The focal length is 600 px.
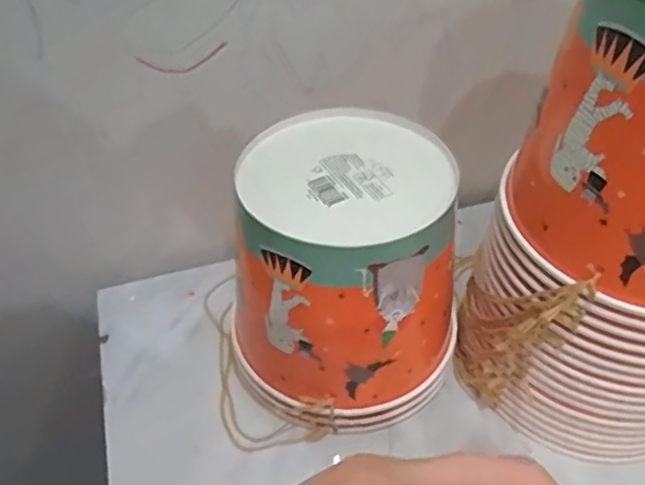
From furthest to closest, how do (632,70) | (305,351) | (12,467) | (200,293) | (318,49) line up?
(12,467), (200,293), (318,49), (305,351), (632,70)

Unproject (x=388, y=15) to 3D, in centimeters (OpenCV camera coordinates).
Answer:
(4.6, -15.9, 42.3)

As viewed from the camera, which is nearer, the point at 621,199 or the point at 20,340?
the point at 621,199

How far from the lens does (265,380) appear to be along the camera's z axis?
1.384 ft

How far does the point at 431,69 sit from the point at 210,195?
0.662ft

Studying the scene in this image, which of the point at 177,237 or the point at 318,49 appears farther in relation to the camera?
the point at 177,237

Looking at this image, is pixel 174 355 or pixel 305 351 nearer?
pixel 305 351

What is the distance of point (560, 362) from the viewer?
344 mm

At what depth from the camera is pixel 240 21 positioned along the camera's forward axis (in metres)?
0.398

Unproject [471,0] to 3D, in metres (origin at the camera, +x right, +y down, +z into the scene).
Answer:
(0.108, -0.175, 0.435)

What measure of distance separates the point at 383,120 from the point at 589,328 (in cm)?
17.2

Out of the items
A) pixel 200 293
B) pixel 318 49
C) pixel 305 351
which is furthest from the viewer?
pixel 200 293

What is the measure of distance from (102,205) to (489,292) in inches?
11.71

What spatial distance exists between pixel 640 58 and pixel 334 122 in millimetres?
189

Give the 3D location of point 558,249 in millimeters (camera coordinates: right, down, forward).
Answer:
(120, 3, 308)

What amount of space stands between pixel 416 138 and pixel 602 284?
13.7cm

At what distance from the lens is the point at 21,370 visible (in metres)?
0.547

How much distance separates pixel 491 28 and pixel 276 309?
27.2 cm

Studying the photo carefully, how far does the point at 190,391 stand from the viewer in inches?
16.70

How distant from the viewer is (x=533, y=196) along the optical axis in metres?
0.315

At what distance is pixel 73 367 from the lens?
0.557 metres

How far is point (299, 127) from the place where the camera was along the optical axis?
0.389 metres

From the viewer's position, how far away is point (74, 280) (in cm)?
50.7
